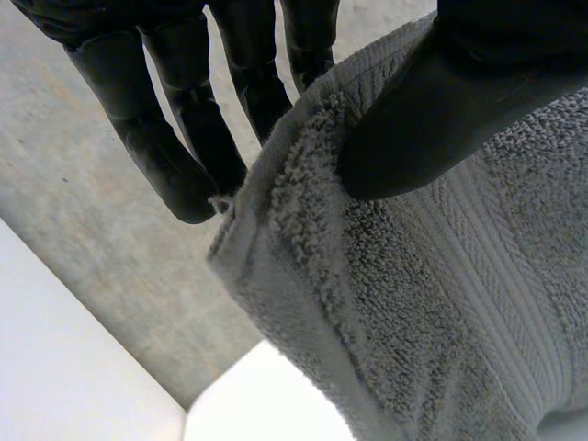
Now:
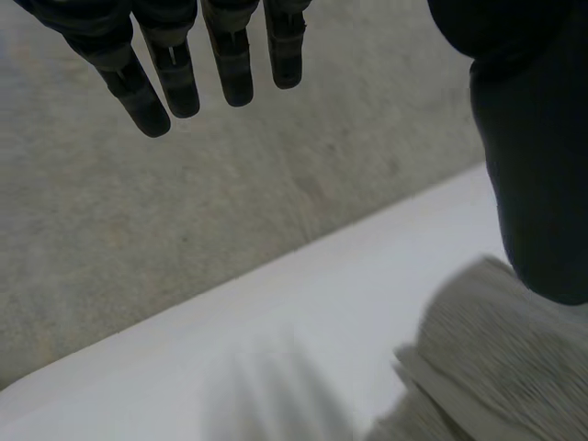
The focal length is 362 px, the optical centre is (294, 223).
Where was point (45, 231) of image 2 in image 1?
[187, 275]
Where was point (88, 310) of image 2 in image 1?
[234, 328]
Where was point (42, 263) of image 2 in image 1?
[192, 300]
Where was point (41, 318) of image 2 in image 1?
[203, 343]
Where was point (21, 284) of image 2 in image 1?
[182, 320]
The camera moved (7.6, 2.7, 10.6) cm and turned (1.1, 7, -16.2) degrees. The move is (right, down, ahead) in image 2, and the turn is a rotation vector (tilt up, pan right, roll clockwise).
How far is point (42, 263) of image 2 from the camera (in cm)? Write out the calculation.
Match in image 1: (192, 300)
Lens distortion: small
Without the rotation = (192, 300) rotated by (-1.1, -7, 16.2) degrees = (123, 271)
Shift in x = 123 − 42 = 81 px
Pixels from centre = 123 − 294 = -171 px
Depth = (focal length × move right − pixels from centre × move ahead) / shift = (362 × 7.6 − (-171) × 10.6) / 81 = (2751.2 − (-1812.6)) / 81 = 4563.8 / 81 = 56.3 cm
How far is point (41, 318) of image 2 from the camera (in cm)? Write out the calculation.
Match in image 1: (203, 343)
Lens distortion: small
Without the rotation = (203, 343) rotated by (-1.1, -7, 16.2) degrees = (121, 318)
Shift in x = 121 − 41 = 80 px
Pixels from centre = 121 − 294 = -173 px
Depth = (focal length × move right − pixels from centre × move ahead) / shift = (362 × 7.6 − (-173) × 10.6) / 80 = (2751.2 − (-1833.8)) / 80 = 4585 / 80 = 57.3 cm
